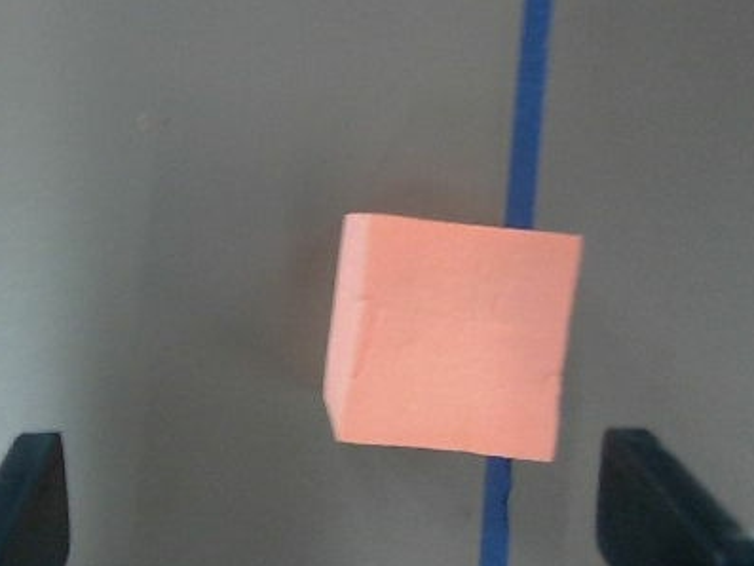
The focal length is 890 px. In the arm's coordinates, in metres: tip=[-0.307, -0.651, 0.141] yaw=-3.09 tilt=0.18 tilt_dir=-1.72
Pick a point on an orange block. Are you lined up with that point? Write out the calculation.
Orange block: pixel (447, 352)
Where the gripper would land: (295, 340)
Error right in the picture ≈ 0.039 m
Error up in the picture ≈ 0.004 m
Picture right, in the arm's axes = (cos(yaw), sin(yaw)) = (cos(-3.09), sin(-3.09)) = (-0.999, -0.052)
Picture up, in the arm's axes = (-sin(yaw), cos(yaw)) = (0.052, -0.999)
Move = error right · picture right + error up · picture up = 0.039 · (-0.999, -0.052) + 0.004 · (0.052, -0.999) = (-0.039, -0.006) m
New position = tip + move = (-0.307, -0.651) + (-0.039, -0.006) = (-0.346, -0.657) m
Distance to move = √((-0.039)² + (-0.006)²) = 0.039 m
Lined up (within 0.02 m)? 0.039 ≥ 0.02, so no
